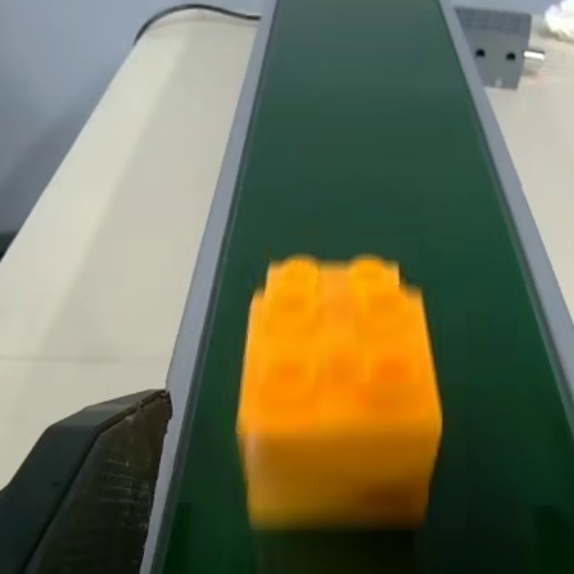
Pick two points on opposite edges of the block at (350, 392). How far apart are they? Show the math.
True span: about 3.0 cm
Edges: (240, 394), (437, 391)
Span in pixels = sqrt((437 - 240)^2 + (394 - 391)^2) = 197 px
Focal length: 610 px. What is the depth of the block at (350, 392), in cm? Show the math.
Depth = focal length * true span / span in pixels = 610 * 3.0 / 197 = 9.3 cm
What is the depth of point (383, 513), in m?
0.101
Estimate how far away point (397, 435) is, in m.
0.090
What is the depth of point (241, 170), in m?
0.183
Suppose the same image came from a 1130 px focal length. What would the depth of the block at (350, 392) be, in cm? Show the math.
Depth = focal length * true span / span in pixels = 1130 * 3.0 / 197 = 17.2 cm
